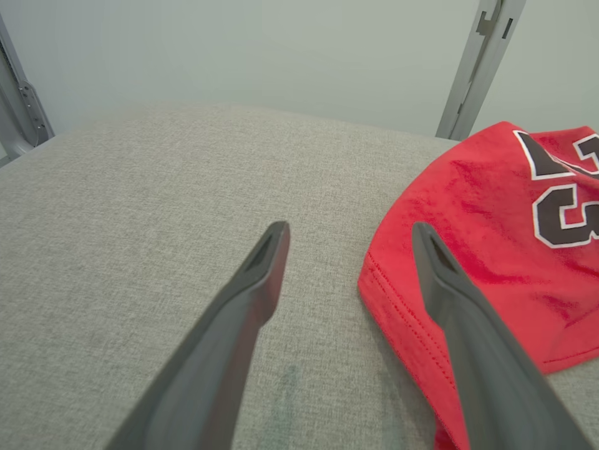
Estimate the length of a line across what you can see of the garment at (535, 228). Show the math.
Actual size: about 15.9 cm
Edge pixels: (494, 125), (588, 358)
Size in pixels = sqrt((588 - 494)^2 + (358 - 125)^2) = 251 px
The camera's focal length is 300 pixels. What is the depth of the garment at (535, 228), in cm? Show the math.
Depth = focal length * actual size / size in pixels = 300 * 15.9 / 251 = 19.0 cm
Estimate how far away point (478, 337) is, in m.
0.066
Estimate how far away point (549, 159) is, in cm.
19.9
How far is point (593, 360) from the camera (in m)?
0.176
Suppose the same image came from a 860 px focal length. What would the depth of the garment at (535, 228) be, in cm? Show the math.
Depth = focal length * actual size / size in pixels = 860 * 15.9 / 251 = 54.5 cm
